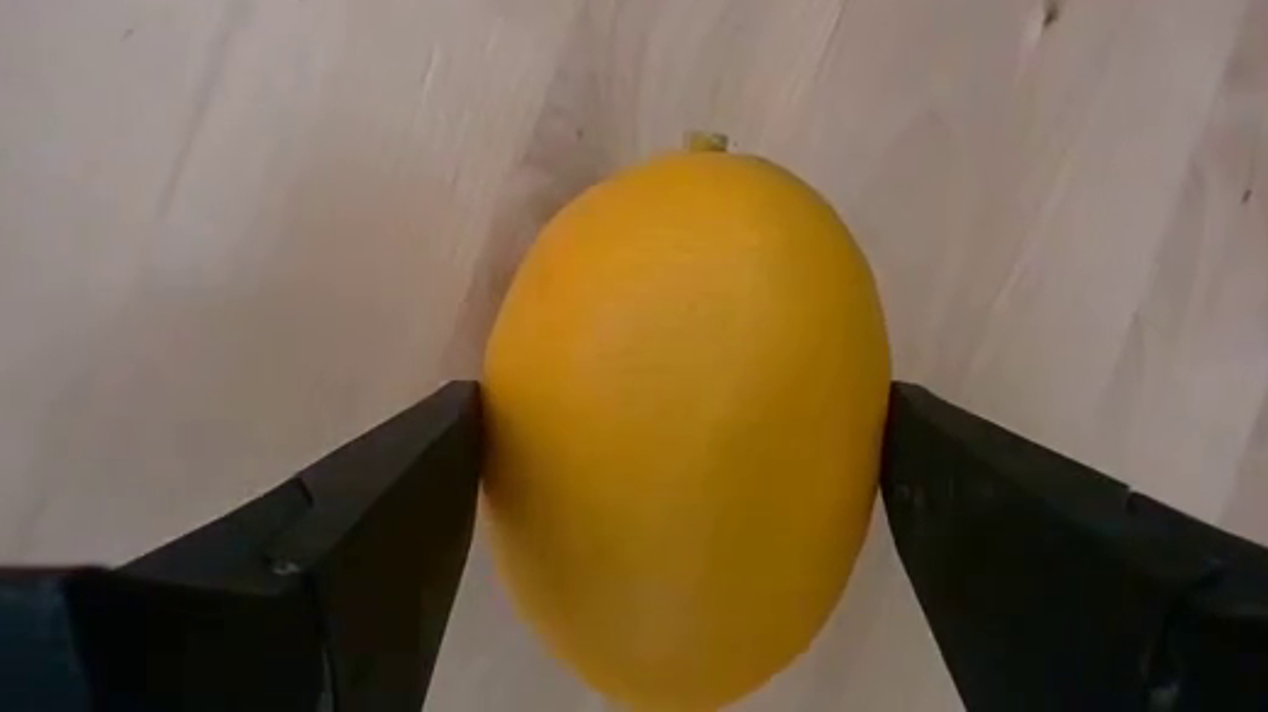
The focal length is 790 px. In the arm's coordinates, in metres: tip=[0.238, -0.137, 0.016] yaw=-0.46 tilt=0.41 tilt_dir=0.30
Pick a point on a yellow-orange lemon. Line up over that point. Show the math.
Yellow-orange lemon: pixel (686, 420)
Where the gripper would land: (655, 418)
Gap right in the image ≈ -0.004 m
Gap up in the image ≈ 0.005 m
Image right, in the arm's axes = (cos(yaw), sin(yaw)) = (cos(-0.46), sin(-0.46)) = (0.896, -0.444)
Image up, in the arm's axes = (-sin(yaw), cos(yaw)) = (0.444, 0.896)
Move = gap right · image right + gap up · image up = -0.004 · (0.896, -0.444) + 0.005 · (0.444, 0.896) = (-0.001, 0.006) m
New position = tip + move = (0.238, -0.137) + (-0.001, 0.006) = (0.237, -0.131) m
Length of the move = √((-0.001)² + 0.006²) = 0.006 m
Lined up to begin with (within 0.02 m)? 0.006 < 0.02, so yes
